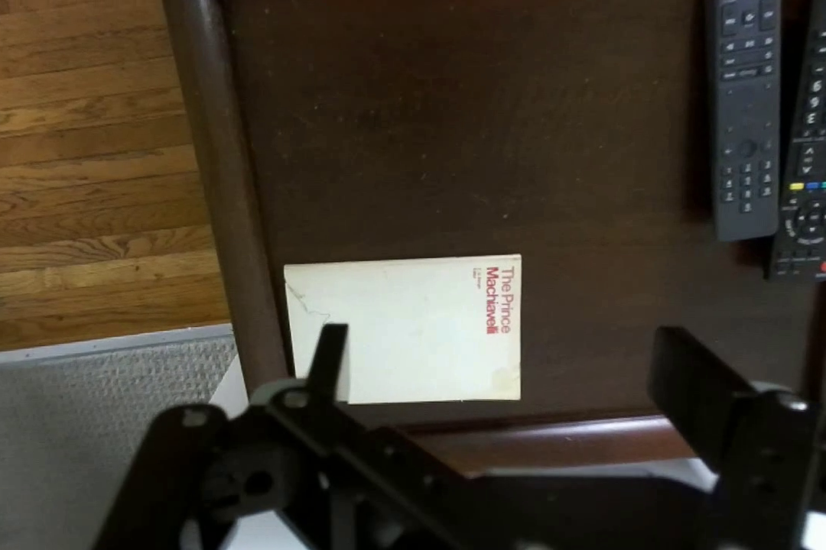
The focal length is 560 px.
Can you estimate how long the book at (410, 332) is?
19.0 centimetres
